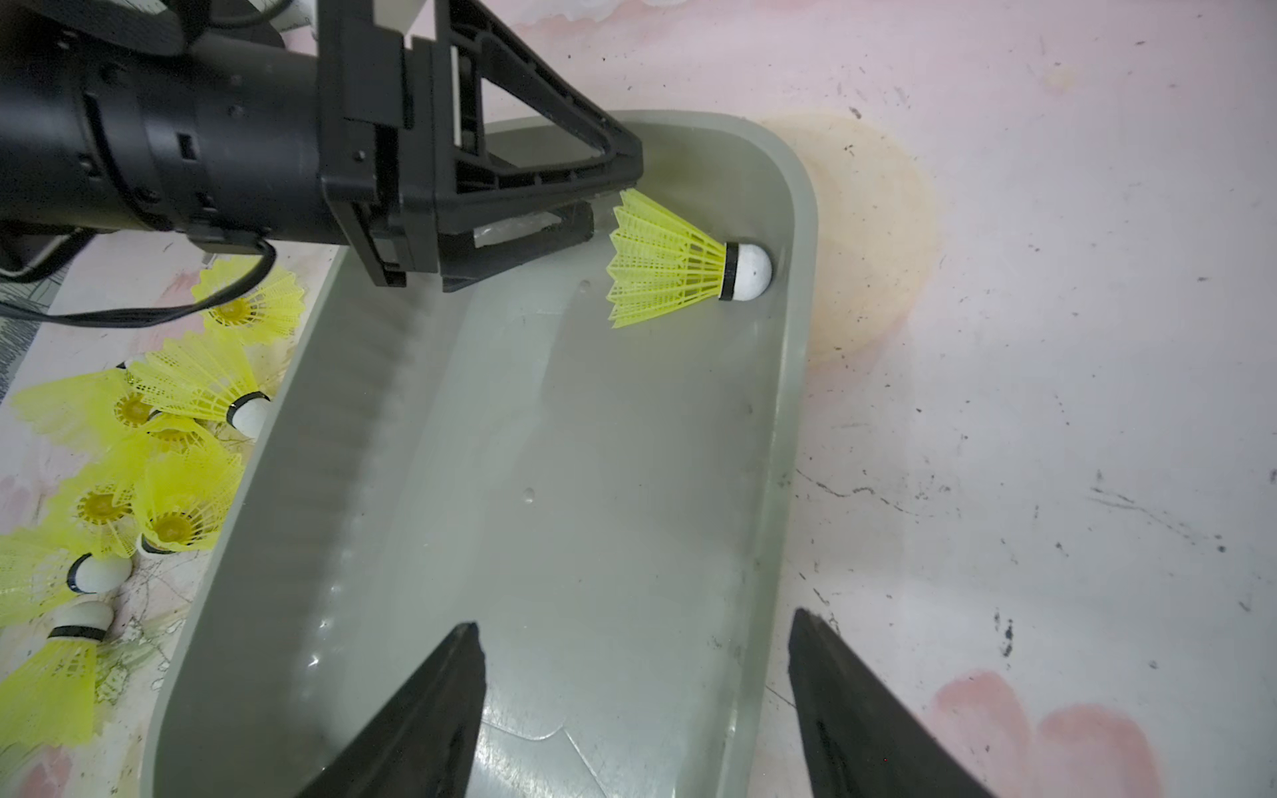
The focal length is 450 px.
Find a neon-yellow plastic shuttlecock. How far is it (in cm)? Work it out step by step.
Pixel: (188, 483)
Edges: (184, 451), (195, 549)
Span in pixels = sqrt((195 - 184)^2 + (549 - 451)^2) = 99 px
Physical span ≈ 6.1 cm
Distance from the camera = focal length * physical span / span in pixels = 450 * 6.1 / 99 = 27.7 cm
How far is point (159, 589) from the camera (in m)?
0.314
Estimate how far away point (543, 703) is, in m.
0.209
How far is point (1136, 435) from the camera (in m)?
0.173
